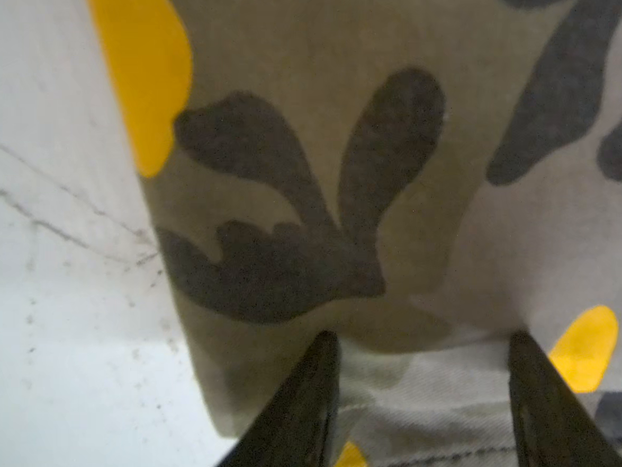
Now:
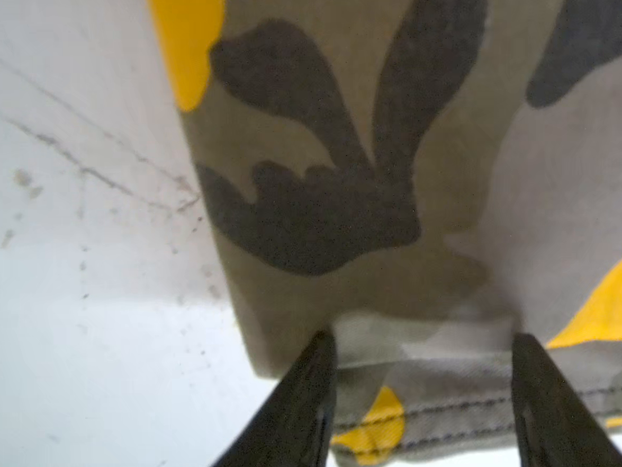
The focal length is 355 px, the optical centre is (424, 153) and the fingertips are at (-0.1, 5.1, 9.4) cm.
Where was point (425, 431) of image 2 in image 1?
out of view
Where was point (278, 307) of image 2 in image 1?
[243, 359]
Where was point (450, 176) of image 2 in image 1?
[411, 247]
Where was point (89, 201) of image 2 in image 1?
[41, 253]
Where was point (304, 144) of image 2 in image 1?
[271, 204]
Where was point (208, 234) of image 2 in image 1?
[167, 290]
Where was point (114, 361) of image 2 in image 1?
[61, 417]
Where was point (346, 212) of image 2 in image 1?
[314, 265]
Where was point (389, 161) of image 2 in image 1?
[354, 227]
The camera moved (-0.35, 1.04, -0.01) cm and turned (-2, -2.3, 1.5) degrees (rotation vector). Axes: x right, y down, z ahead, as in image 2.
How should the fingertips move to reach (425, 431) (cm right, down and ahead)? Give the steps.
Same point in image 1: out of view, so can't triangulate
Depth by eye: about 10.6 cm
Right of the camera: about 0.0 cm
Down from the camera: about 7.8 cm
From the fingertips = (right, down, depth) - fingertips = (0.0, 7.8, 10.6) - (-0.1, 5.1, 9.4) = (0.1, 2.7, 1.2) cm
Would the fingertips close on that exact spot? no
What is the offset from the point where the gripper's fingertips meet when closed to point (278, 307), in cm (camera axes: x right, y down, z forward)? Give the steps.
Same point in image 1: (243, 359)
Lens distortion: small, but non-square pixels can throw off triangulation
Depth by eye: about 9.4 cm
Right of the camera: about -3.9 cm
Down from the camera: about 3.8 cm
From the fingertips = (right, down, depth) - fingertips = (-3.9, 3.8, 9.4) - (-0.1, 5.1, 9.4) = (-3.8, -1.3, 0.0) cm
Would the fingertips close on that exact spot? maybe
